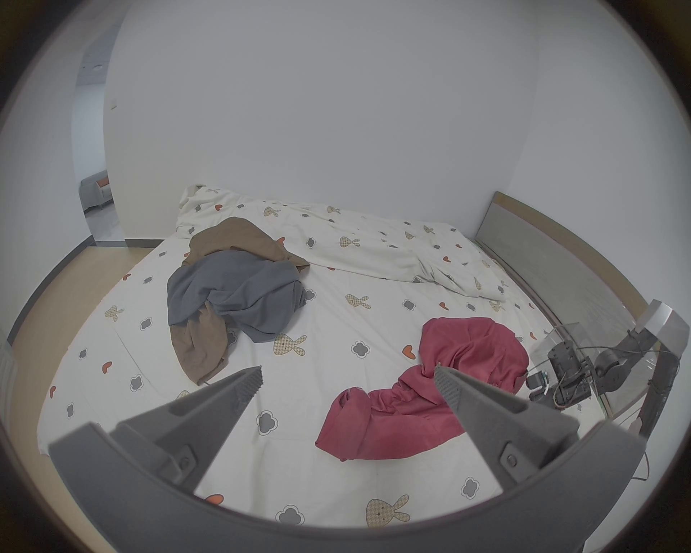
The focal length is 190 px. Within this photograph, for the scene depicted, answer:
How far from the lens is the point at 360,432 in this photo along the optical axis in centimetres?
27.1

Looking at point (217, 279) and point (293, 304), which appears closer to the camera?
point (217, 279)

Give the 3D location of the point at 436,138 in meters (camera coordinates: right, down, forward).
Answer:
(0.531, -0.813, 0.868)

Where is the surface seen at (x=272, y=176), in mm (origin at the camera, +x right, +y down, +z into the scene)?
(-411, -574, 934)

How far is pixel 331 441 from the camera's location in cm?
26.6

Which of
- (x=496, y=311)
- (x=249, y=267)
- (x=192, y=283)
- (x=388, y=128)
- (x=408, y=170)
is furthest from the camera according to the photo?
(x=408, y=170)

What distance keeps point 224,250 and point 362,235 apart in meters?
0.542

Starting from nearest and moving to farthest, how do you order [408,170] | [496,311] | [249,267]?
[249,267], [496,311], [408,170]

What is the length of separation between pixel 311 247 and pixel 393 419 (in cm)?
64.9

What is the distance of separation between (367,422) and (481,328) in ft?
1.178

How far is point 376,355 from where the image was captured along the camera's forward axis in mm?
444

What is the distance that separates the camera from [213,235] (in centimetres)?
48.2

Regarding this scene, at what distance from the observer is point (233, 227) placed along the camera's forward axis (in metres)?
0.508

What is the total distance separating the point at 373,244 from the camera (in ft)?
2.433

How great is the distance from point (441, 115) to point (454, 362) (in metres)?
1.234

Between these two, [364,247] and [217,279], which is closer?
[217,279]

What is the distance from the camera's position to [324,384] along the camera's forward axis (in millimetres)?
368

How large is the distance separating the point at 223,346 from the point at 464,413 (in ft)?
1.479

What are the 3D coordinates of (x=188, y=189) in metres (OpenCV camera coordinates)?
(-0.883, -0.501, 0.797)

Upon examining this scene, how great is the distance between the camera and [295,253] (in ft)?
2.445

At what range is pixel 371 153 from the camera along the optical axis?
2.990ft

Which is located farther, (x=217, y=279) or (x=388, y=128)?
(x=388, y=128)

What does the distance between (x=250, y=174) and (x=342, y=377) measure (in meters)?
1.097
